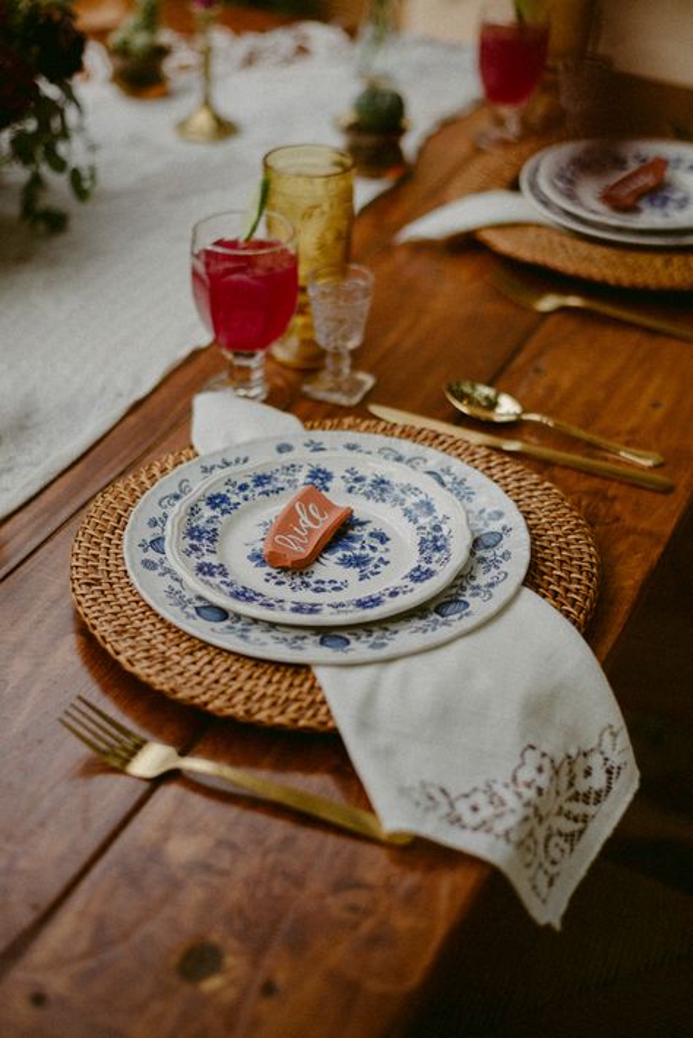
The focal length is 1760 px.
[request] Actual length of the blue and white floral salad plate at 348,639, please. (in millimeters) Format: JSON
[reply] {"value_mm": 249}
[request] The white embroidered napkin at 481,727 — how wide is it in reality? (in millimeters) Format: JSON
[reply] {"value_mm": 155}
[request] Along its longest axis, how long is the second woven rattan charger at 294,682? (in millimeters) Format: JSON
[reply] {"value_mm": 310}
